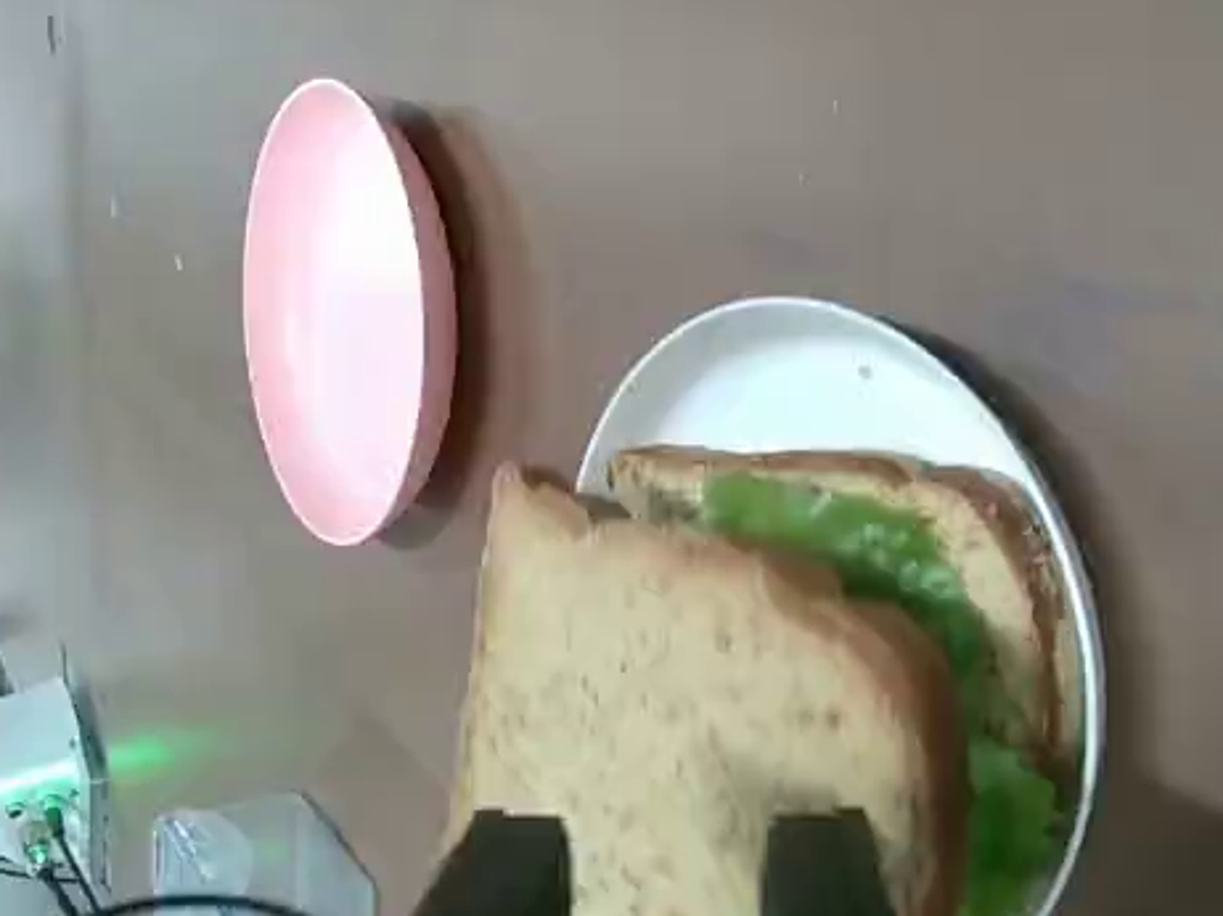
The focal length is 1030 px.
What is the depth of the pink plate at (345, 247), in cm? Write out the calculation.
Actual span ≈ 19.1 cm
Edges: (349, 88), (349, 544)
Span in pixels = 544 − 88 = 456 px
Distance from the camera = focal length × actual span / span in pixels = 1030 × 19.1 / 456 = 43.1 cm
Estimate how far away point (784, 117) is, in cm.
27.4
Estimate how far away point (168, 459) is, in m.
0.75
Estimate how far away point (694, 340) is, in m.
0.28
